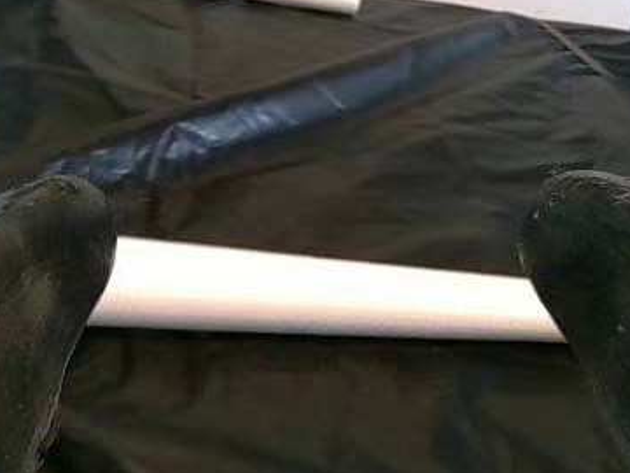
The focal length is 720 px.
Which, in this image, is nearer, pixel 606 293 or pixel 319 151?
pixel 606 293

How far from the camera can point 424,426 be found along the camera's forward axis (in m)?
0.260

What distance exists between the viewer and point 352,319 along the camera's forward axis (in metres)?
0.281

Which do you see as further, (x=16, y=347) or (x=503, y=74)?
(x=503, y=74)

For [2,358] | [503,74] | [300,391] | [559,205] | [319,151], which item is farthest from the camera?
[503,74]

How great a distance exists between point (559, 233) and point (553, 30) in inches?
31.33

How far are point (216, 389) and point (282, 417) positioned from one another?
2.5 cm

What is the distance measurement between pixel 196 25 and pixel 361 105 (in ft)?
0.593

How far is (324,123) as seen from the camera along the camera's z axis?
0.464 metres

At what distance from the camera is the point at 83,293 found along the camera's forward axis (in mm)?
91

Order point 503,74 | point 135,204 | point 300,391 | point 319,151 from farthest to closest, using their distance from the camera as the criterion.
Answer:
point 503,74, point 319,151, point 135,204, point 300,391

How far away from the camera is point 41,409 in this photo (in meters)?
0.078

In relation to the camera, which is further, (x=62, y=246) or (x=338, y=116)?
(x=338, y=116)

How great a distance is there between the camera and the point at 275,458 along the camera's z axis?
9.10 inches

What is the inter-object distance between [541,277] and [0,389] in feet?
0.234

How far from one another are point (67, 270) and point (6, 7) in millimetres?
507

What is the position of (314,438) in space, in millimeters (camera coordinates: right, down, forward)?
(-1, 68, 243)

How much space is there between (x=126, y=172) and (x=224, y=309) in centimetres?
12.5

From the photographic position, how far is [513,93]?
1.962 ft

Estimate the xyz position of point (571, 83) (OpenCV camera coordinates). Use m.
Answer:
(0.239, -0.144, 0.660)

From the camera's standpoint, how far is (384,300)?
0.285 m

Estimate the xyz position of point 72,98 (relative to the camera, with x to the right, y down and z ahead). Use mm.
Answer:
(-148, -84, 412)

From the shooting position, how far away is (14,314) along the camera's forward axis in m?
0.069
